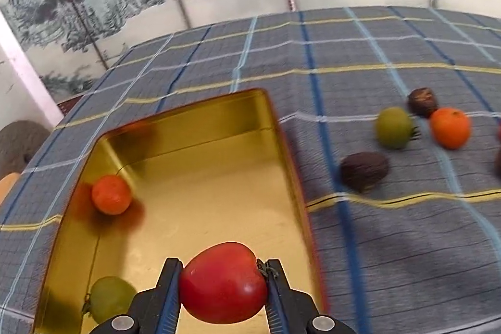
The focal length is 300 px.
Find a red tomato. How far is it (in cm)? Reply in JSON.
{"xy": [223, 288], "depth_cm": 9.6}
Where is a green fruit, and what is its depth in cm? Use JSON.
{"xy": [394, 129], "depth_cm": 20.7}
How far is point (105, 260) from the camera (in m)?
0.234
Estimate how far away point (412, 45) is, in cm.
34.0
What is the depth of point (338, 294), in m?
0.164
